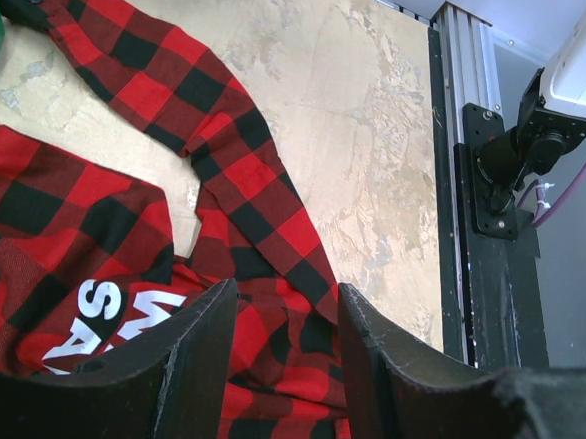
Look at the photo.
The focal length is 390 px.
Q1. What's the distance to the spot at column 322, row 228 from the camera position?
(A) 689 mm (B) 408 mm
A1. B

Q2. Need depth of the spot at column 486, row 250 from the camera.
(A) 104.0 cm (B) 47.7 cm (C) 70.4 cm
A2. B

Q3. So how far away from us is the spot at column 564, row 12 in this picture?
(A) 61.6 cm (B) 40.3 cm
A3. A

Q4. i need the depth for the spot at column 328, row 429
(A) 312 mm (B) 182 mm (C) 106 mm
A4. A

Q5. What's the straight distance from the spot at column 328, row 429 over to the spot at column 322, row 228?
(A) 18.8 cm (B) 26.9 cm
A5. A

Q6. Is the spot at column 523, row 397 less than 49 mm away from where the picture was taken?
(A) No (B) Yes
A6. B

